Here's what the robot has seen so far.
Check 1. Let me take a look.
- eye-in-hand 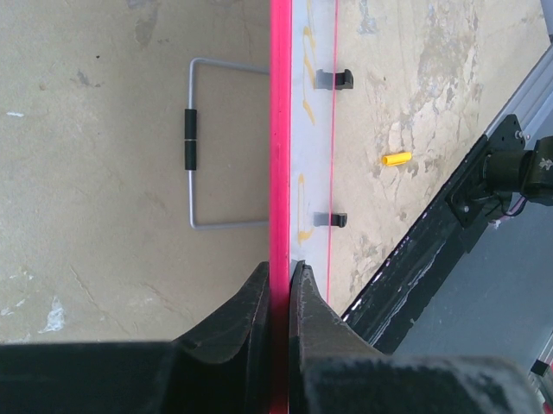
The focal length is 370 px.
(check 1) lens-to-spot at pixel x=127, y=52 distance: 307 mm
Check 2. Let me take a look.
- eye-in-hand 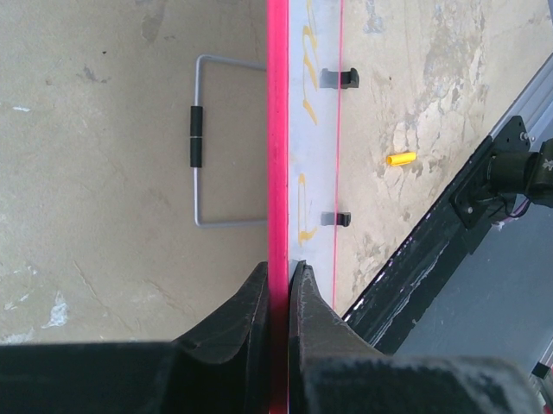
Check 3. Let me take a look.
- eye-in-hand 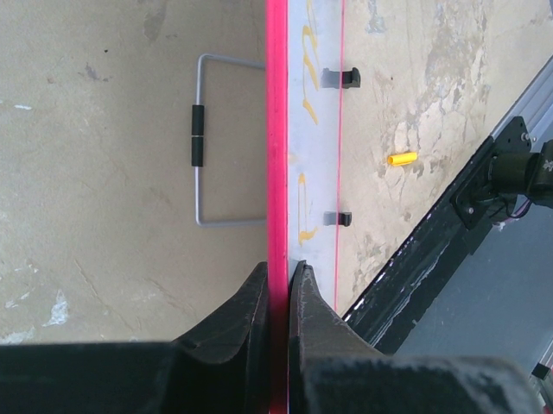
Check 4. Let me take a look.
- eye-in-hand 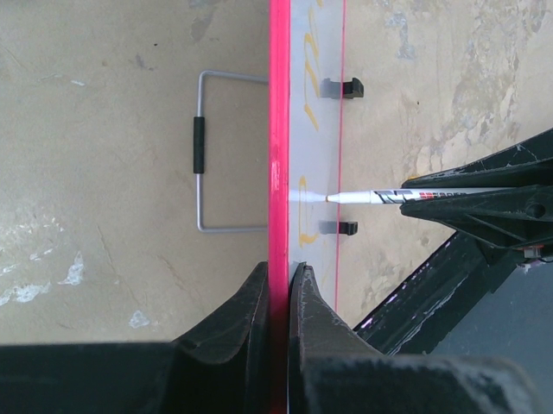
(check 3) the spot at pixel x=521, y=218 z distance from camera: 619 mm
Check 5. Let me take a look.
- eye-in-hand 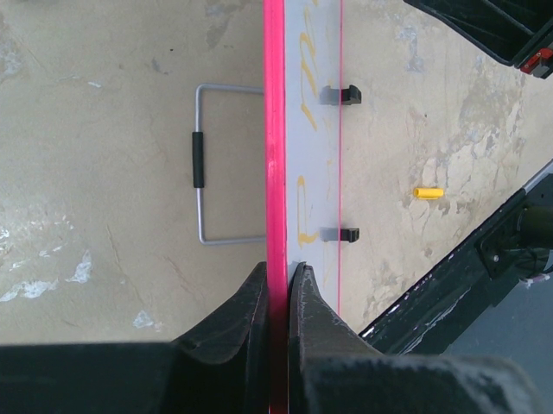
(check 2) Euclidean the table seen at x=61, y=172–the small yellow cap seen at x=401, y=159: 358 mm
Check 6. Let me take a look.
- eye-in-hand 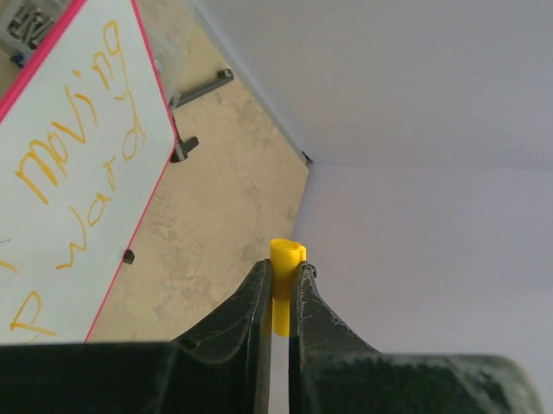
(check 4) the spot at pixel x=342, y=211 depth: 426 mm
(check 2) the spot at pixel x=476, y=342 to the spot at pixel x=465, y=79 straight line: 434 mm
